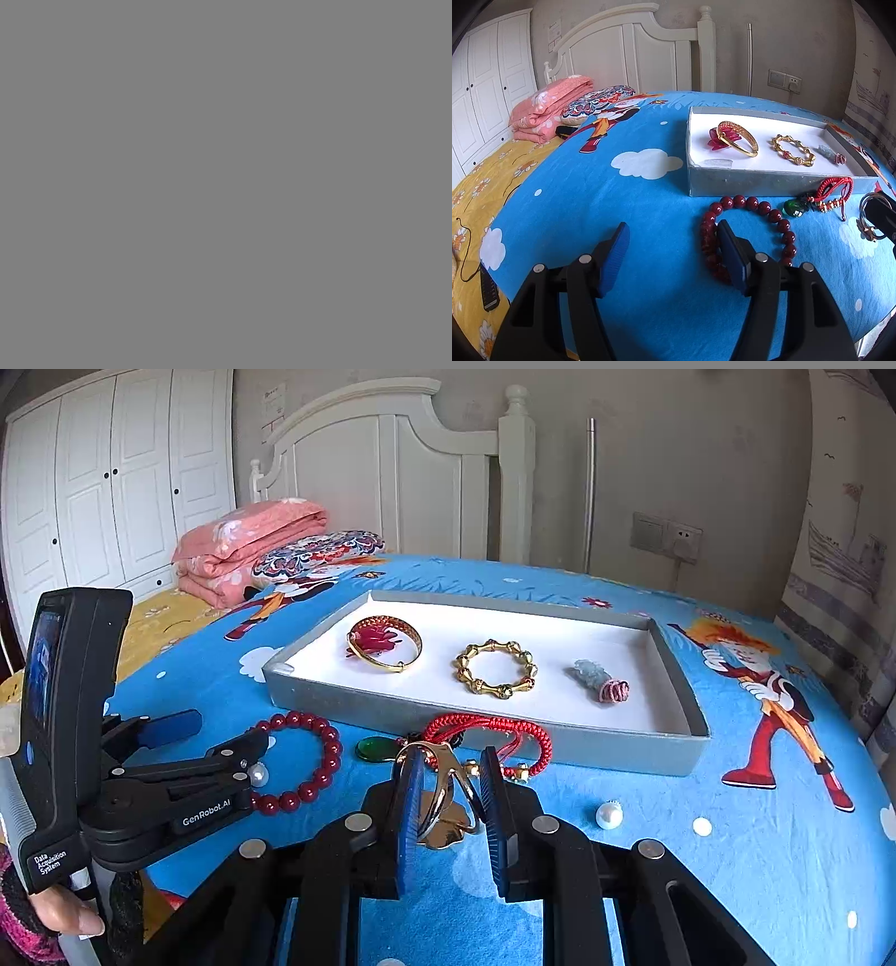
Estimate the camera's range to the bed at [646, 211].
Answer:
14.7 centimetres.
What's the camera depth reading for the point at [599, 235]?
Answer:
12.9 centimetres.
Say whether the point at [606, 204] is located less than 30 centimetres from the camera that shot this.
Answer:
Yes.
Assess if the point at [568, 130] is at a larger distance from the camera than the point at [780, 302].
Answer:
Yes.
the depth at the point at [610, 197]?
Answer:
16.1 centimetres.
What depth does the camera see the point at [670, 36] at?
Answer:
62.6 centimetres.
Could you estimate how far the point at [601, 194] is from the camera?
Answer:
16.5 centimetres.
